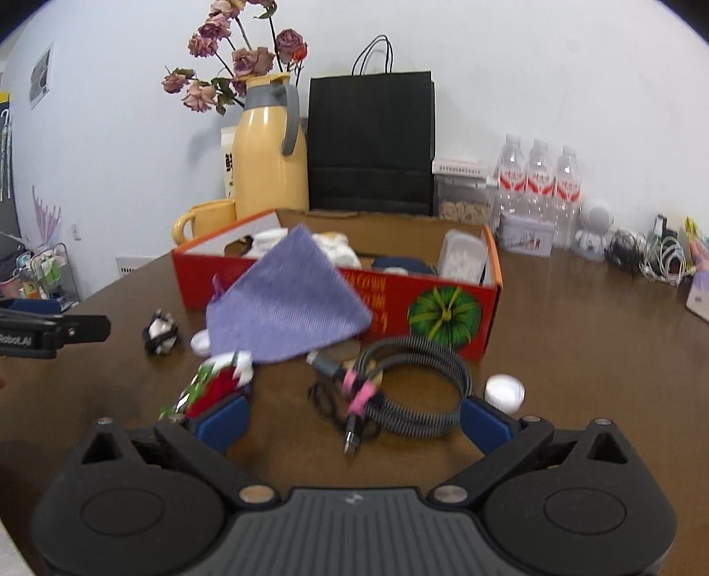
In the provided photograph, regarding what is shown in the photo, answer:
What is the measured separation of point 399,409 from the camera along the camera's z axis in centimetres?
19.5

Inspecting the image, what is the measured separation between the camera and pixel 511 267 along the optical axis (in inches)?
18.63

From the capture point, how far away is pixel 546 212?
568 millimetres

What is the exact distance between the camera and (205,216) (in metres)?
0.543

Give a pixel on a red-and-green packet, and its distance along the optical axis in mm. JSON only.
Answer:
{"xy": [213, 386], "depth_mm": 178}

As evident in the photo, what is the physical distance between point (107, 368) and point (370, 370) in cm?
25.1

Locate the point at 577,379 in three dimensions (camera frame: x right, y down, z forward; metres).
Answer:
(0.194, 0.052, 0.238)

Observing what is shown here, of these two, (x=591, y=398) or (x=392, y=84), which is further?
(x=392, y=84)

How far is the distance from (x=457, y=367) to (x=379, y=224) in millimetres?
285

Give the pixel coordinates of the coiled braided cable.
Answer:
(417,386)

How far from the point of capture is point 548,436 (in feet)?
0.245

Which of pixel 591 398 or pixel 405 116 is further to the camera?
pixel 405 116

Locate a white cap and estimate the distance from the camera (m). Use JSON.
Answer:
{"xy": [503, 392], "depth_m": 0.217}

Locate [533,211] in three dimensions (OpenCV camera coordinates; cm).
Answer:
(36.4, -22.2, 57.7)

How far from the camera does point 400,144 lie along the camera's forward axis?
54.8cm

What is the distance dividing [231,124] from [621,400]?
37.98 inches

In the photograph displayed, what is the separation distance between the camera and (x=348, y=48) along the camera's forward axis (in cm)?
55.8

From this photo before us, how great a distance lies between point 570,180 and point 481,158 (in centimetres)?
19.9

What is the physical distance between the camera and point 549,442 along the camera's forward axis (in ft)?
0.250

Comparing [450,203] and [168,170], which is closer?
[450,203]
